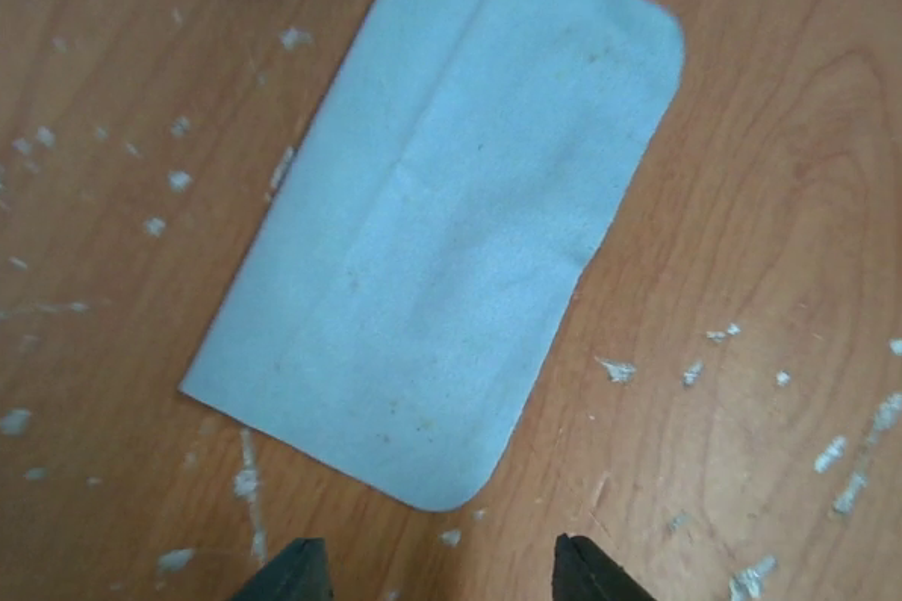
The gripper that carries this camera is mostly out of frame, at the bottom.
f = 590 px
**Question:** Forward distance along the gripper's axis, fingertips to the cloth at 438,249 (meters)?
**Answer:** about 0.063 m

